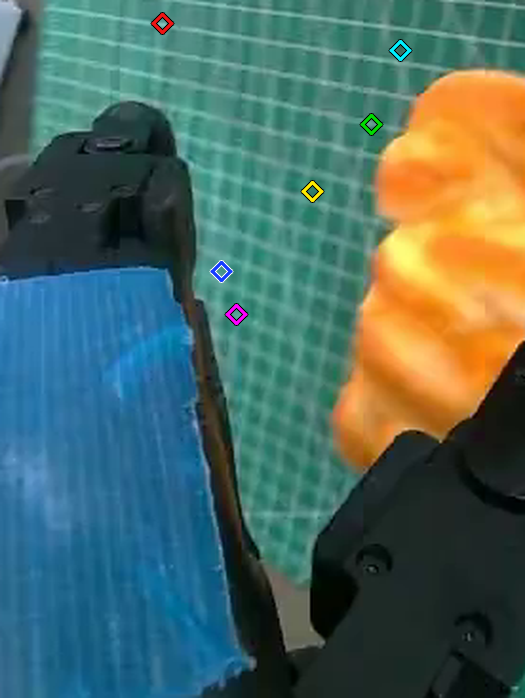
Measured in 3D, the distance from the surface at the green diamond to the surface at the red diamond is 4.0 inches.
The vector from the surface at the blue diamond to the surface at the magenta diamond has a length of 0.7 inches.
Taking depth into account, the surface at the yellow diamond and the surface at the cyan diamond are 2.1 inches apart.
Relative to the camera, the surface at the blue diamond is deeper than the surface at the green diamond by 2.1 inches.
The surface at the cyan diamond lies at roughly 8.3 inches from the camera.
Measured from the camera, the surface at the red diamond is 10.7 inches away.
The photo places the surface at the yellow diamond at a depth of 9.5 inches.
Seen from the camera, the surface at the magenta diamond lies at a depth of 10.8 inches.
